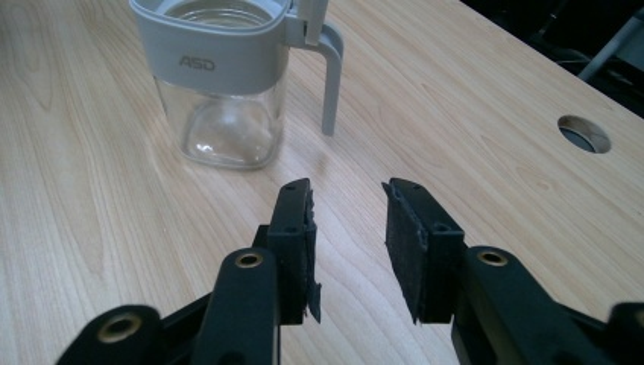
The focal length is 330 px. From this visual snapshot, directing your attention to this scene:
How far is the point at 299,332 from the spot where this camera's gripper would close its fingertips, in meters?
0.099

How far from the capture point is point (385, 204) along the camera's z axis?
231 mm

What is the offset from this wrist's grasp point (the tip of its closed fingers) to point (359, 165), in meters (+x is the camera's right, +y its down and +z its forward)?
(0.020, -0.019, 0.136)

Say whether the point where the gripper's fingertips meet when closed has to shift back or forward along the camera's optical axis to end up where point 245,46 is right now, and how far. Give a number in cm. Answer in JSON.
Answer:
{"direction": "forward", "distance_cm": 4.1}

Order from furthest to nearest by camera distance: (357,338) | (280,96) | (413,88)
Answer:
(413,88)
(280,96)
(357,338)

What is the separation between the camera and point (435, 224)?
0.076 metres

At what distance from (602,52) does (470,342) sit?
1.687 m

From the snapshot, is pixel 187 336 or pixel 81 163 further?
pixel 81 163

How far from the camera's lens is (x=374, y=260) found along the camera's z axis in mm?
205

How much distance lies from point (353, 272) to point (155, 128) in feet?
0.574

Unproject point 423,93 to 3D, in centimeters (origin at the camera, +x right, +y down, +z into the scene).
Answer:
(9.6, -8.3, 31.1)

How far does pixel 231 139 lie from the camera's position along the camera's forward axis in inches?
8.45

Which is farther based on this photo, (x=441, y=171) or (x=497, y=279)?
(x=441, y=171)

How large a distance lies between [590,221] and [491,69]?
18.5 centimetres

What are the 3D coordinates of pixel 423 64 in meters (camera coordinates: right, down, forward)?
(0.105, -0.121, 0.339)

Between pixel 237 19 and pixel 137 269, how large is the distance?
162 mm

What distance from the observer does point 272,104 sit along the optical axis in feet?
0.651

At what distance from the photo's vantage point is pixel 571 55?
5.562ft

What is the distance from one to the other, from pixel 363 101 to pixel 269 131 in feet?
0.362

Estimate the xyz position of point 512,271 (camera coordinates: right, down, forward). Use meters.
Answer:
(0.038, 0.018, 0.065)

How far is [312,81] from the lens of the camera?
0.299 m

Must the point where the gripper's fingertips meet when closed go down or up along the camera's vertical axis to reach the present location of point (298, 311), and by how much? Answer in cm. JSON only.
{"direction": "down", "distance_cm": 2.4}

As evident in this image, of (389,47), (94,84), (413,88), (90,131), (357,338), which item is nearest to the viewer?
(357,338)

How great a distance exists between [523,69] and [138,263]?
0.407 meters

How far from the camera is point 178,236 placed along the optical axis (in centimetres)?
19.7

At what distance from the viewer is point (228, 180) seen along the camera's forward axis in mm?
225
